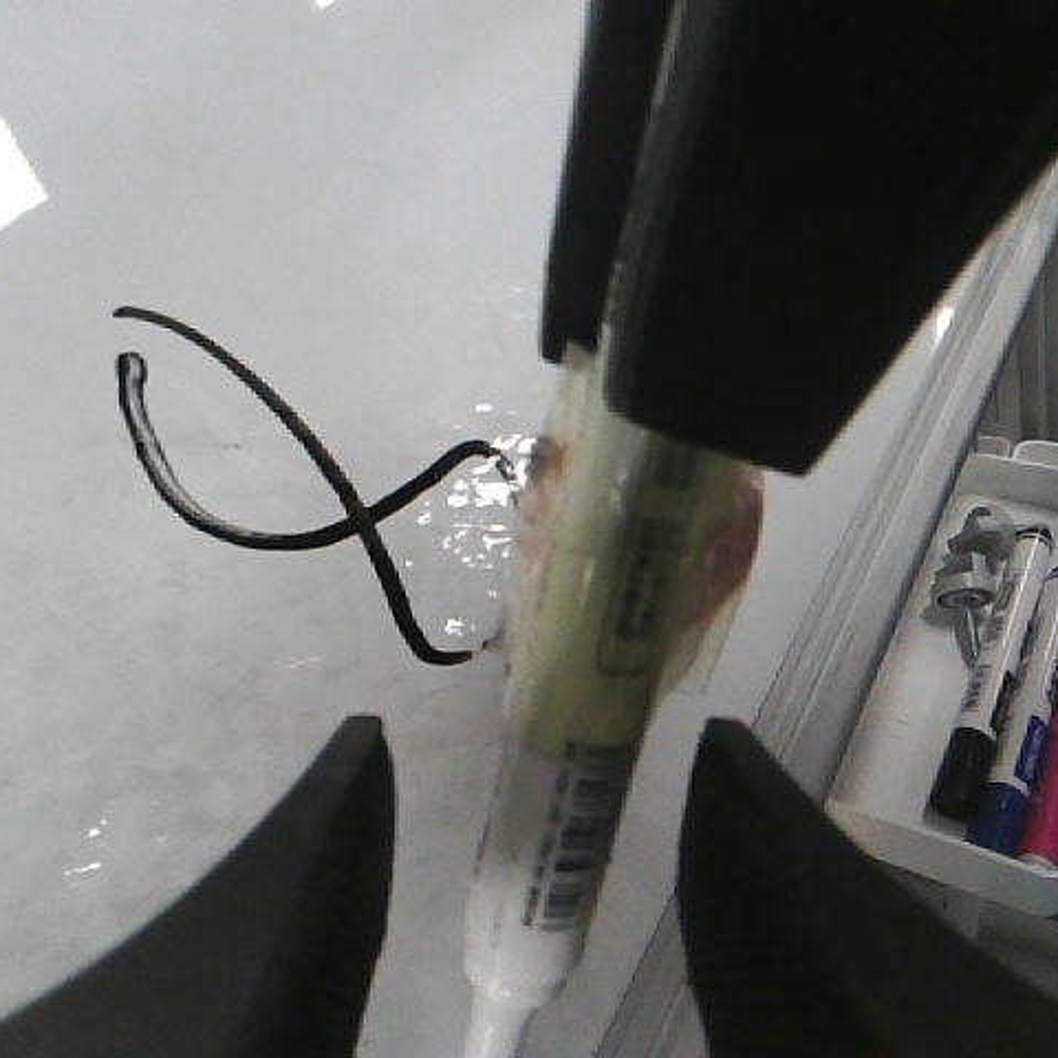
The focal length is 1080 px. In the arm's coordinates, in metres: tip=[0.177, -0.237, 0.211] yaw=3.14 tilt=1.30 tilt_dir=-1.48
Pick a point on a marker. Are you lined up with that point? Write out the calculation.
Marker: at (995, 827)
Where the gripper would land if it went straight down: (535, 794)
Gap right in the picture ≈ 0.092 m
Gap up in the picture ≈ 0.160 m, ignoring height (the point only appears below the landing spot because of the viewpoint)
Picture right, in the arm's axes = (cos(yaw), sin(yaw)) = (cos(3.14), sin(3.14)) = (-1.000, 0.002)
Picture up, in the arm's axes = (-sin(yaw), cos(yaw)) = (-0.002, -1.000)
Move = gap right * picture right + gap up * picture up = 0.092 * (-1.000, 0.002) + 0.160 * (-0.002, -1.000) = (-0.092, -0.160) m
Goal = tip + move = (0.177, -0.237) + (-0.092, -0.160) = (0.085, -0.397) m
Length of the move = sqrt((-0.092)^2 + (-0.160)^2) = 0.185 m
Lined up (within 0.02 m)? 0.185 >= 0.02, so no
